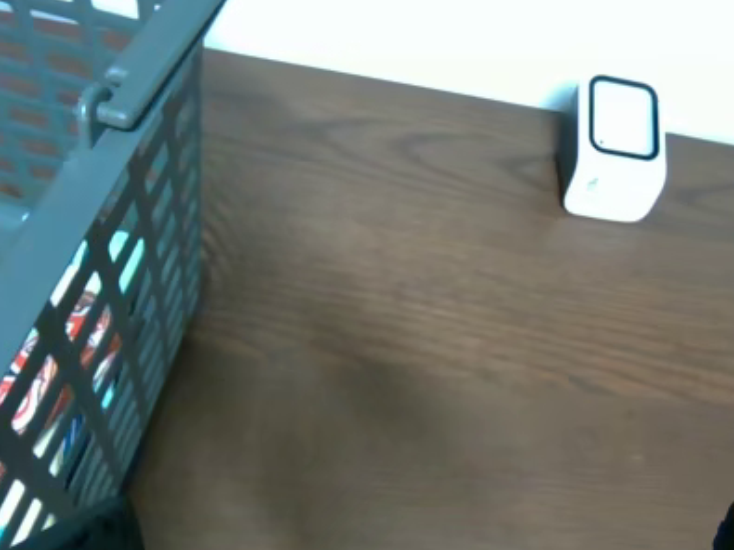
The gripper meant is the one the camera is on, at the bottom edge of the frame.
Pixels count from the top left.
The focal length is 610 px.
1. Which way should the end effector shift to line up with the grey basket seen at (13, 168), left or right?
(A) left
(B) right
(A)
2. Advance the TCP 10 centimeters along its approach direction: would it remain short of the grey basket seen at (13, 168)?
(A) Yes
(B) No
(A)
